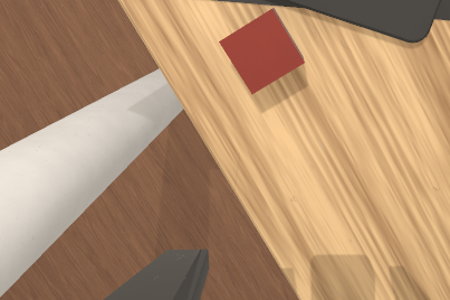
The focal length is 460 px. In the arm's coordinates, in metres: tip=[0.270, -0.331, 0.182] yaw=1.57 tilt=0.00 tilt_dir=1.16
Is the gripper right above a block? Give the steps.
Block: pixel (262, 50)
Going straight down, the gripper lands at: (305, 86)
Offset right in the image ~ -0.024 m
Offset up in the image ~ 0.025 m
Image right, in the arm's axes = (cos(yaw), sin(yaw)) = (cos(1.57), sin(1.57)) = (0.001, 1.000)
Image up, in the arm's axes = (-sin(yaw), cos(yaw)) = (-1.000, 0.001)
Move = offset right * image right + offset up * image up = -0.024 * (0.001, 1.000) + 0.025 * (-1.000, 0.001) = (-0.025, -0.024) m
Target = tip + move = (0.270, -0.331) + (-0.025, -0.024) = (0.245, -0.355) m
Distance to move = sqrt((-0.025)**2 + (-0.024)**2) = 0.035 m
Lined up (within 0.02 m)? 0.035 >= 0.02, so no
